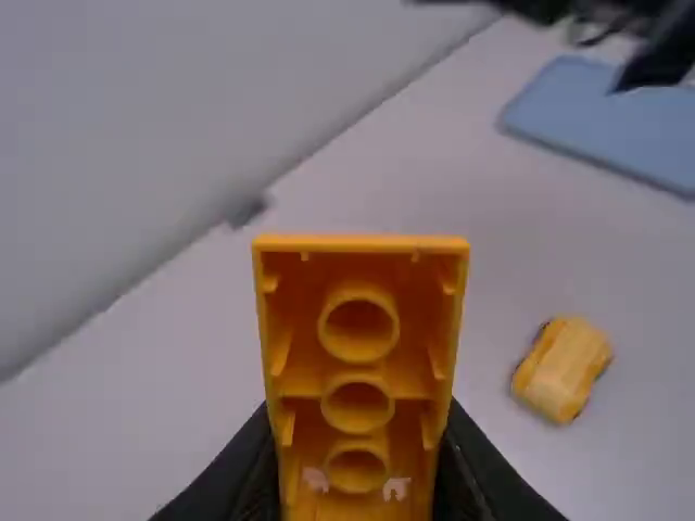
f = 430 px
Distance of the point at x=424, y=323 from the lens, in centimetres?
7.2 centimetres

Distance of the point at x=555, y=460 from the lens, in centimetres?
34.5 centimetres

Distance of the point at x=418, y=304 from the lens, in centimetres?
7.0 centimetres

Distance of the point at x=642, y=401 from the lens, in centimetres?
37.2 centimetres

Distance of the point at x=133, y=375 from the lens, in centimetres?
40.6 centimetres

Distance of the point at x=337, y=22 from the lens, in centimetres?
54.6 centimetres

